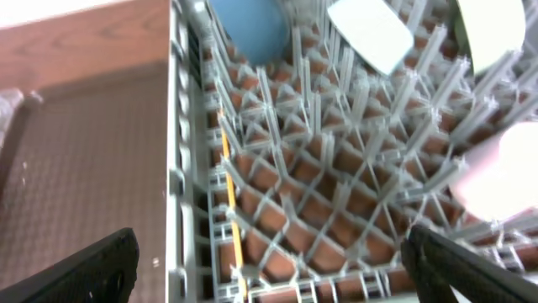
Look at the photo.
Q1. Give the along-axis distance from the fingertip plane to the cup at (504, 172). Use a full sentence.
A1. Moving straight along its axis, the tool tip reaches the level of the cup at (504, 172) after 13.6 centimetres.

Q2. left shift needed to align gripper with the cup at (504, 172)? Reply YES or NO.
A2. NO

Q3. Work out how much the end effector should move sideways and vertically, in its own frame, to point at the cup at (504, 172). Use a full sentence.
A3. Aligning the claw with the cup at (504, 172) in gripper coordinates takes 20.7 centimetres to the right and 4.4 centimetres down.

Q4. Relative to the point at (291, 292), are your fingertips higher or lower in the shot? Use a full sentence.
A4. The fingertips are higher in the shot.

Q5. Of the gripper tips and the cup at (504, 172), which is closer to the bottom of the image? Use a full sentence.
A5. The gripper tips are nearer the bottom of the image than the cup at (504, 172).

